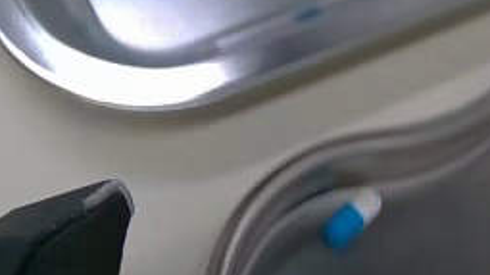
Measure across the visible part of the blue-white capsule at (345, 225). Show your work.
True span ≈ 2.0 cm
Endpoints: (328, 245), (376, 193)
Span in the image = √((376 − 328)² + (245 − 193)²) = 71 px
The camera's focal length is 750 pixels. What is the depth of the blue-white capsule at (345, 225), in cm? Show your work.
Depth = focal length × true span ÷ span in the image = 750 × 2.0 ÷ 71 = 21.1 cm
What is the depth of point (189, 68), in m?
0.194
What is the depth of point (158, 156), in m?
0.208
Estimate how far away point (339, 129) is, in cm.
21.9
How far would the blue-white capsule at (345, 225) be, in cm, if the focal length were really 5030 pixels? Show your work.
Depth = focal length × true span ÷ span in the image = 5030 × 2.0 ÷ 71 = 141.7 cm
